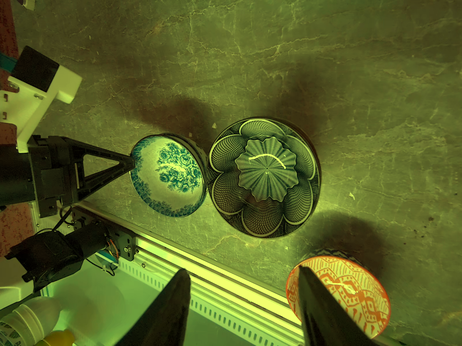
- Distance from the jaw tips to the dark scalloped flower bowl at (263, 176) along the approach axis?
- 143 mm
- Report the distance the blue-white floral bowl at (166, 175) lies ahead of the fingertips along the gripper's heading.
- 199 mm
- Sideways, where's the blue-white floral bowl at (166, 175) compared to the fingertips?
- 116 mm left
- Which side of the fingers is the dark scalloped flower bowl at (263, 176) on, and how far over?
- 25 mm right
